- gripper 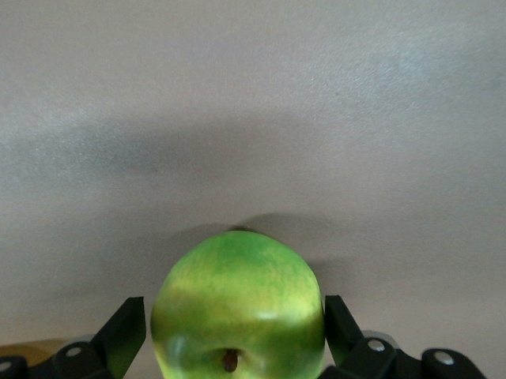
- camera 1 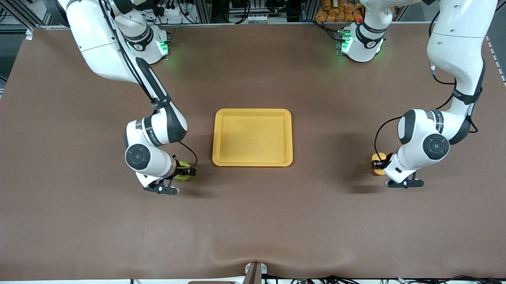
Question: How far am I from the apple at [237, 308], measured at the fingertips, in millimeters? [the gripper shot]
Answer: approx. 45 mm

